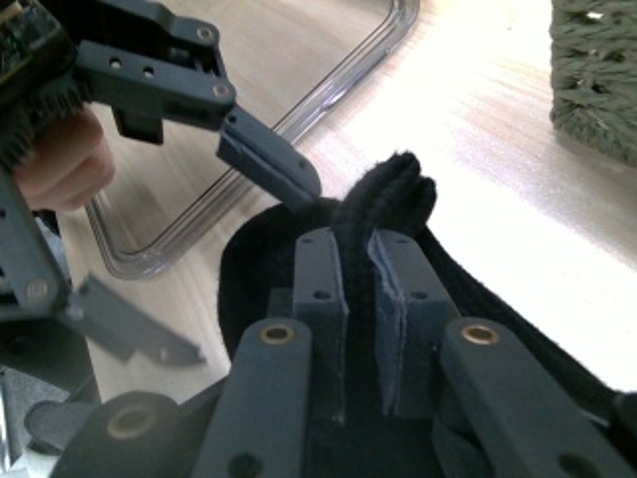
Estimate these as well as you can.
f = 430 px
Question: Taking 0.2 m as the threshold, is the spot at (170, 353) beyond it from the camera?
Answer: no

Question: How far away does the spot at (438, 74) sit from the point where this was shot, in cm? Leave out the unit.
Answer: 18.4

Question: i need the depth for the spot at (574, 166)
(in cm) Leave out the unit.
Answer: 14.0

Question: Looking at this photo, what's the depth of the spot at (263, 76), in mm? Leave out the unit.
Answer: 240

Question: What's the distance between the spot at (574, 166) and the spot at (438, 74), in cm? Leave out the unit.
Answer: 7.2

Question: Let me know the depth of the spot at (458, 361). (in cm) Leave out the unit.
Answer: 6.3

